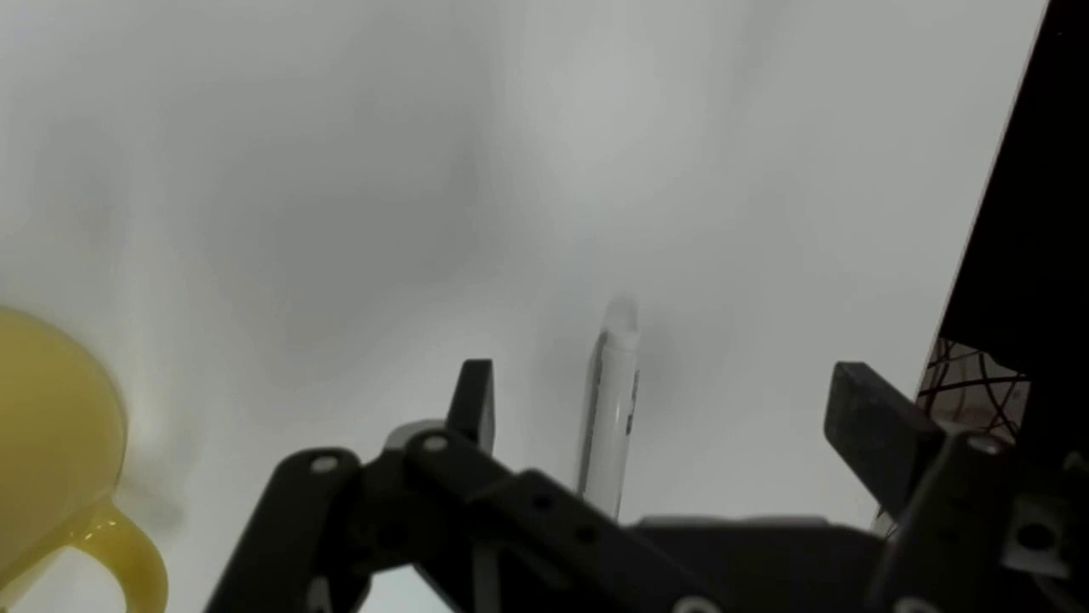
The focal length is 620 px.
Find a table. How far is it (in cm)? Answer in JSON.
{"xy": [723, 213], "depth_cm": 23.9}
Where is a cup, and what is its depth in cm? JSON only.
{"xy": [51, 426], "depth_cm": 17.9}
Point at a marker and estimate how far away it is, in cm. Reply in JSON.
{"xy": [610, 418], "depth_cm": 23.6}
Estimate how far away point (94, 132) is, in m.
0.197
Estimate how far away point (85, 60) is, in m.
0.192
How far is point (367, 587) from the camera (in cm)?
11.3
